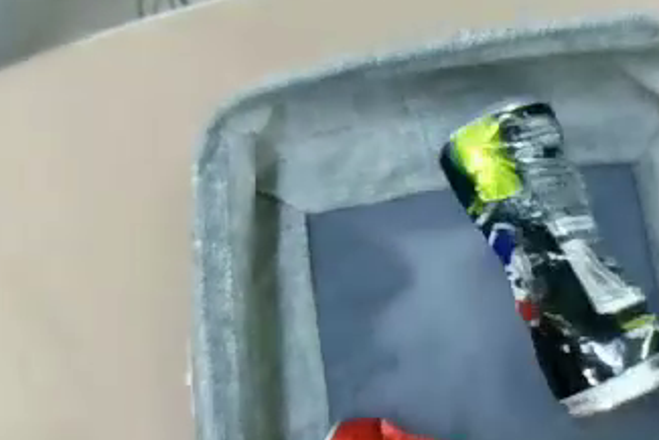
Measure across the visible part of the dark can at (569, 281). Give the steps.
True size: about 13.0 cm
Opposite edges: (486, 114), (629, 400)
Size in the image = sqrt((629 - 486)^2 + (400 - 114)^2) = 320 px
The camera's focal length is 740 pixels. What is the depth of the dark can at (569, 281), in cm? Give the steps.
Depth = focal length * true size / size in the image = 740 * 13.0 / 320 = 30.1 cm
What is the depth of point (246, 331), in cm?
31.3
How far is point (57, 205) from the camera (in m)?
0.406
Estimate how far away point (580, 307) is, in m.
0.282
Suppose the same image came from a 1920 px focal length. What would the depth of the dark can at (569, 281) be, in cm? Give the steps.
Depth = focal length * true size / size in the image = 1920 * 13.0 / 320 = 78.0 cm
